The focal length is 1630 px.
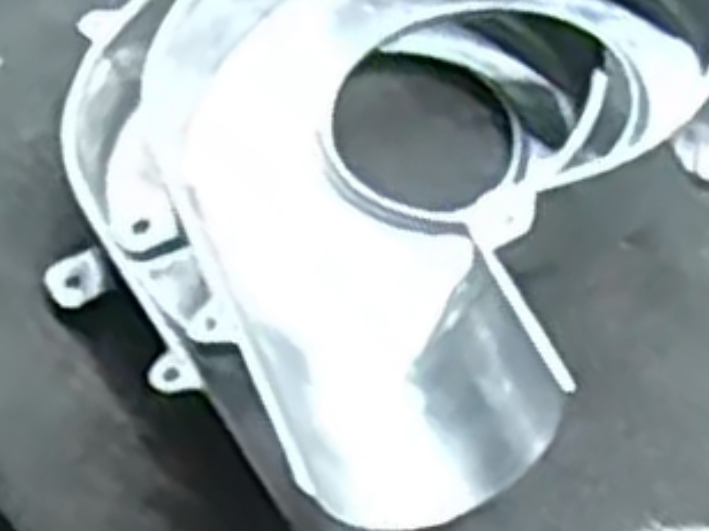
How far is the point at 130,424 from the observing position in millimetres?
419

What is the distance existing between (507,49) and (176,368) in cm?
16.7

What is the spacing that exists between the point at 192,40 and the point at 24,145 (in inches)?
2.78

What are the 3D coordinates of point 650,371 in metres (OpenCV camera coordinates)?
(0.076, 0.027, 0.418)

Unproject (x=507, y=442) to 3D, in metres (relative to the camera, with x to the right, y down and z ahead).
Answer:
(0.033, 0.039, 0.355)

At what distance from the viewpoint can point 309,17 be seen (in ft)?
1.520

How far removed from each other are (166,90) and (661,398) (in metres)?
0.157

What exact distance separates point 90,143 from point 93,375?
2.73 inches

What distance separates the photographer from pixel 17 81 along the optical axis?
0.509 metres

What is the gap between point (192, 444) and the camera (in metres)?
0.414

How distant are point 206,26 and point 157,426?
114 millimetres

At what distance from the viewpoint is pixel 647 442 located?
0.404m

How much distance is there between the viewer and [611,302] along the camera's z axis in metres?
0.433

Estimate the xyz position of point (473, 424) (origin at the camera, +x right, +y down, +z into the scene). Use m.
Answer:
(0.026, 0.035, 0.362)

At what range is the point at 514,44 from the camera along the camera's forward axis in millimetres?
501

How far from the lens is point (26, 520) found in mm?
404

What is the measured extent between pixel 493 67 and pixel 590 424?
132mm

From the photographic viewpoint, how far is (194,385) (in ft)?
1.281
